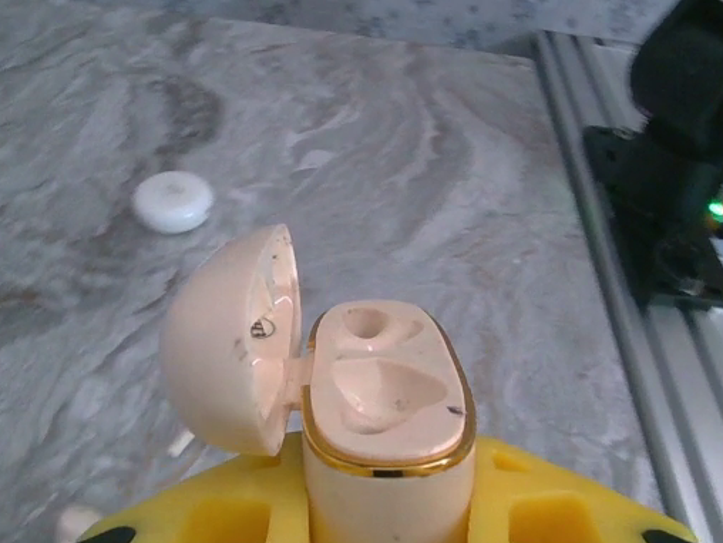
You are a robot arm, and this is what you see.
(1) is the surface at (689,355) nearer to camera compared to the surface at (202,518)
Solution: No.
(2) What is the Euclidean distance between the surface at (663,401) and the surface at (115,2)?
Solution: Approx. 27.9 in.
(3) From the surface at (133,23), how far is the surface at (689,355)?
Solution: Approx. 22.5 in.
(4) depth from camera for the surface at (478,63)
Solution: Approx. 22.4 in.
(5) camera-to-surface at (115,2) minus camera-to-surface at (663,401)?
Solution: Approx. 14.1 in.
(6) Can you estimate how far the surface at (202,518) is from the surface at (359,418)?
Solution: Approx. 0.9 in.
(7) Would the surface at (359,418) be more than 6 in from the camera in this shot?
Solution: No.
(8) How much distance separates the camera from the surface at (133,23)?
Solution: Approx. 22.0 in.
